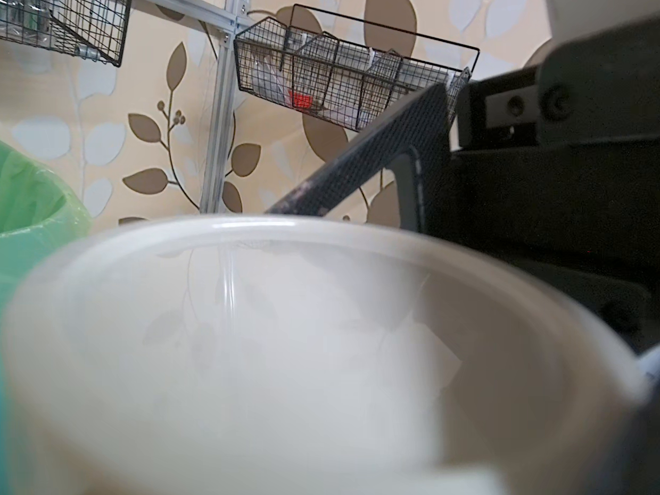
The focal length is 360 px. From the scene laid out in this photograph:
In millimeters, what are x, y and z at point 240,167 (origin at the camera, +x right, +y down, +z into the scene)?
(-220, -180, 857)

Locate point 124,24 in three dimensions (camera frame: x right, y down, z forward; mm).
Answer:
(-244, -247, 414)

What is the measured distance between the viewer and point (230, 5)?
2.387 feet

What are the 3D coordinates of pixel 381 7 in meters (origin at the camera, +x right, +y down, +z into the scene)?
(0.088, -0.389, 0.643)

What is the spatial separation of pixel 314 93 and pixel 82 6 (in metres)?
0.35

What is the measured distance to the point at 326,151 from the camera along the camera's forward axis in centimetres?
75.7

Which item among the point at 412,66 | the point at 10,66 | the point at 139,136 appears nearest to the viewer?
the point at 10,66

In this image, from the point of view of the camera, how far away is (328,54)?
0.64 m

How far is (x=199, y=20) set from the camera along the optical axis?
2.272 feet

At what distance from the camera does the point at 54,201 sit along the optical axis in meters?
0.22

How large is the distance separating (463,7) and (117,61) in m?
0.52

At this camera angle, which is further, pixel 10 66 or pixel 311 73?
pixel 311 73

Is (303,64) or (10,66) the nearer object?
(10,66)

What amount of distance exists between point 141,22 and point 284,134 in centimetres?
31.7

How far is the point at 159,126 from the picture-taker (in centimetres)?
69.6

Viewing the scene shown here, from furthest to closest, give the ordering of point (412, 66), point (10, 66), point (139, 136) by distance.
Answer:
1. point (139, 136)
2. point (412, 66)
3. point (10, 66)

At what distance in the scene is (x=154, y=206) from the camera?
0.75 m

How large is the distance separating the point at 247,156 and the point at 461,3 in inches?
19.72

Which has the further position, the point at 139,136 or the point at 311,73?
the point at 139,136

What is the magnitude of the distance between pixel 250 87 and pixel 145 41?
196 mm

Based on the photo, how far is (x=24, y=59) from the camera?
463 mm

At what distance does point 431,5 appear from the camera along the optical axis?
0.61m

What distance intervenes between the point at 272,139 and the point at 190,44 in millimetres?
232
